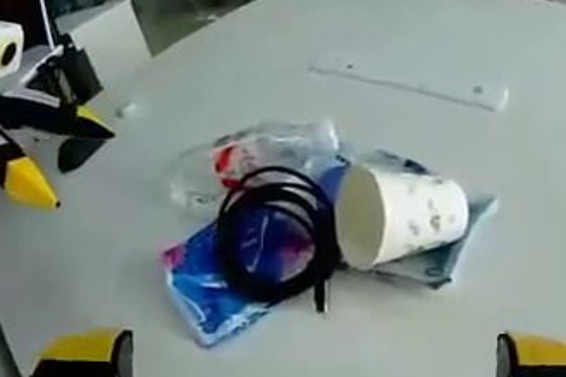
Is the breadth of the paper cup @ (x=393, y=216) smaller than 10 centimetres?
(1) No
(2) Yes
2

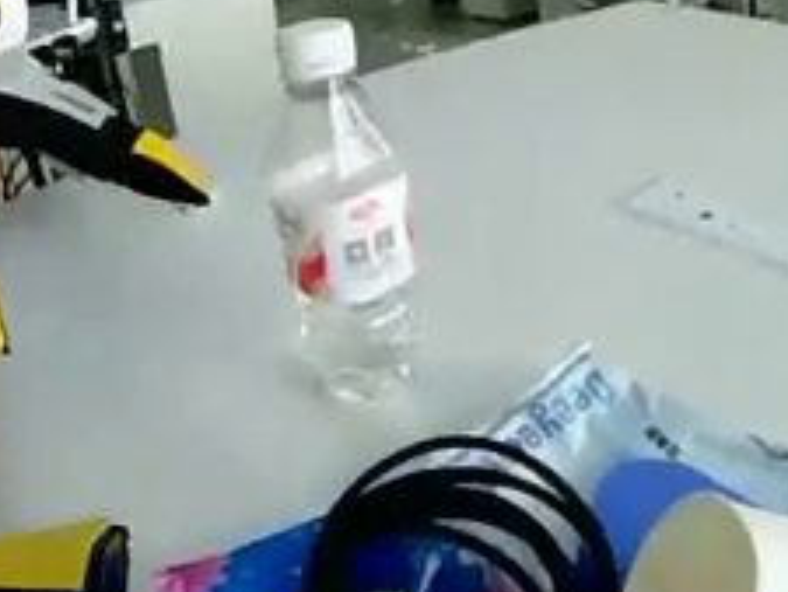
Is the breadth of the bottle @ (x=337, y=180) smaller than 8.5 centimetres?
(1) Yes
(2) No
1

